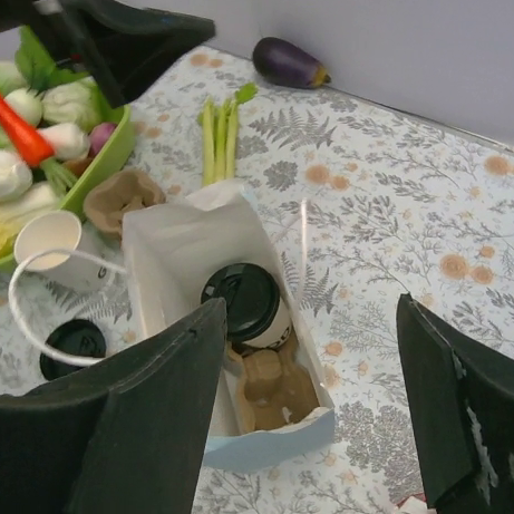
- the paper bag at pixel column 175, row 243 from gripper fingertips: 324 millimeters
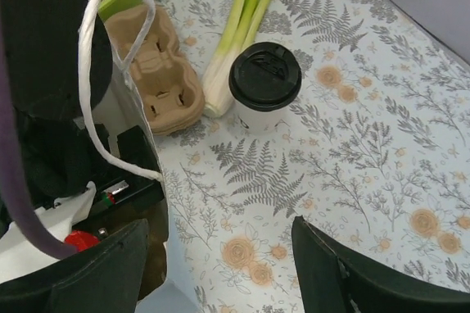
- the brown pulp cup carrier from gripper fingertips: 378 millimeters
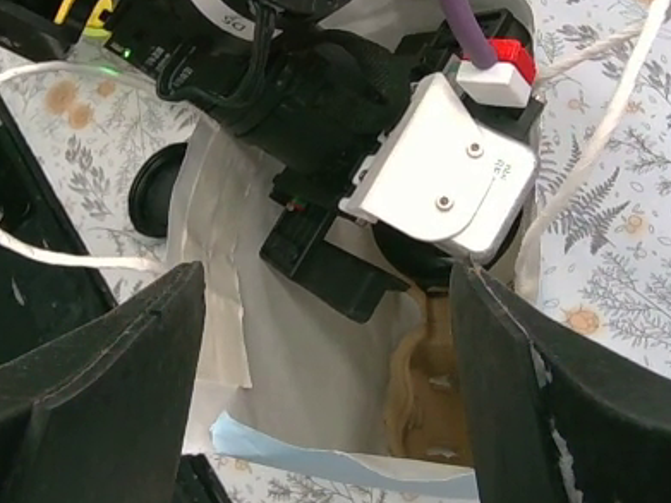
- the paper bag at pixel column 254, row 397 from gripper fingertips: 163 millimeters
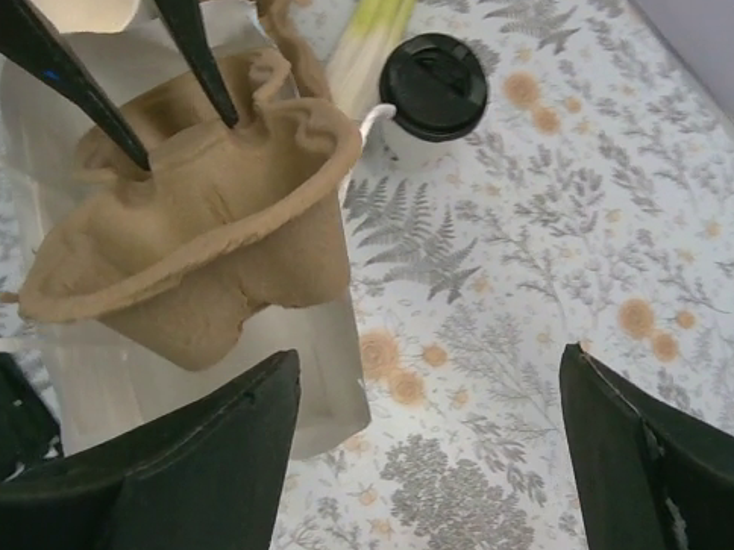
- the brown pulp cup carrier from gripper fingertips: 59 millimeters
